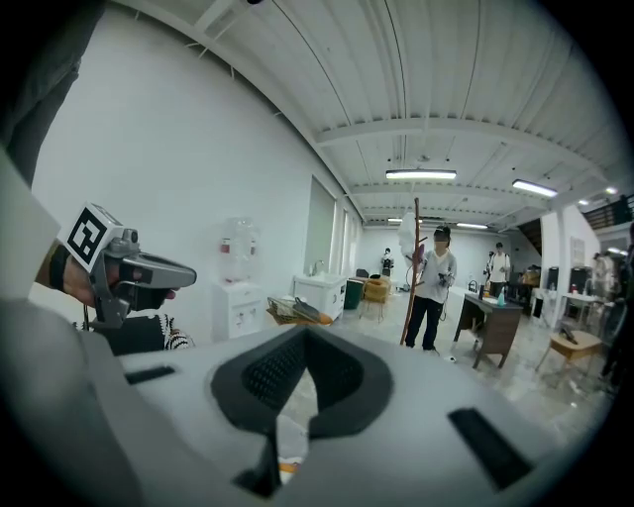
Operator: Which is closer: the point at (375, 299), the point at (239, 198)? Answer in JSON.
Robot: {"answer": "point at (239, 198)"}
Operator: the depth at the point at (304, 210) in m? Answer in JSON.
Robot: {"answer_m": 2.12}
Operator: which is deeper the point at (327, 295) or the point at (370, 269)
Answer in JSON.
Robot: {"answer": "point at (370, 269)"}
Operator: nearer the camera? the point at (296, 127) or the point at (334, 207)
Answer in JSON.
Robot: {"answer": "point at (296, 127)"}
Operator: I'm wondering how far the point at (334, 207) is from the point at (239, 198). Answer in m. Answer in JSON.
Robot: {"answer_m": 2.74}
